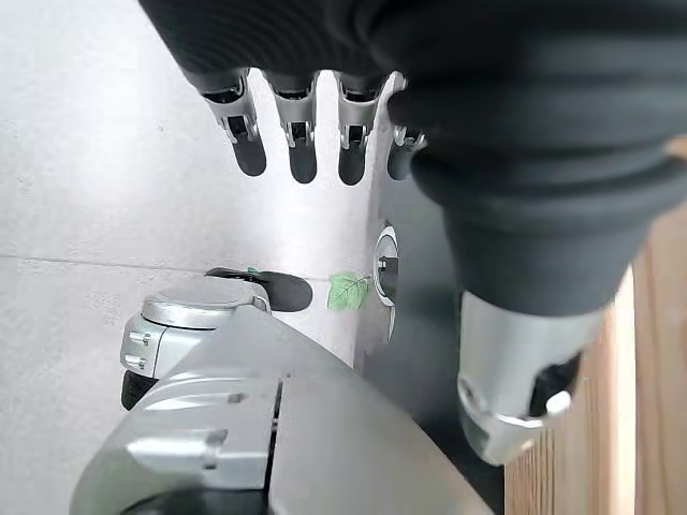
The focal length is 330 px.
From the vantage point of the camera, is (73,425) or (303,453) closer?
(303,453)

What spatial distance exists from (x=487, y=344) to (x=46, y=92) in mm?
781

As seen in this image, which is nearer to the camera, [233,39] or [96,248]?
[233,39]

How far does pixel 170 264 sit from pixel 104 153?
0.694 ft

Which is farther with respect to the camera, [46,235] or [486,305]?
[46,235]

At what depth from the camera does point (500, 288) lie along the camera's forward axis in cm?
6.4

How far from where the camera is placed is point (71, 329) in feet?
1.780

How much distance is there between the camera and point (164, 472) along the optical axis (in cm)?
10.1

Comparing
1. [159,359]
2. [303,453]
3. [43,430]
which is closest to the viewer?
[303,453]

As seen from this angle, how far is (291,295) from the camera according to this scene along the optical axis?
0.638 metres

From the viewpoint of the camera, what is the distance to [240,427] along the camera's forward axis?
11.2cm

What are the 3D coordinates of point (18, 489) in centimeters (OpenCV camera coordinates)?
(-51.8, 33.3, 51.2)

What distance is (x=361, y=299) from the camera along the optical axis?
66.7 centimetres

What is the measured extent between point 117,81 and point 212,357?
65.6 centimetres

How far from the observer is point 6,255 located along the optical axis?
1.743 feet

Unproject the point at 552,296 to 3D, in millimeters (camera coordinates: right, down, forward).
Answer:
(36, 4, 61)

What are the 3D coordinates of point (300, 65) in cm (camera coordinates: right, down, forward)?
(-1.2, -4.9, 7.8)

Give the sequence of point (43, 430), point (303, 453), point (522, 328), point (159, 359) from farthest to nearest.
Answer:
1. point (43, 430)
2. point (159, 359)
3. point (303, 453)
4. point (522, 328)

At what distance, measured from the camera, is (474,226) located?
60mm

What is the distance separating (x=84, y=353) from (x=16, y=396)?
0.107m

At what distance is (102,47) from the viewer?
573 millimetres

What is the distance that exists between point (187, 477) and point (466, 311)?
0.310ft

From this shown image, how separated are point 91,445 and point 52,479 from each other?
70 mm
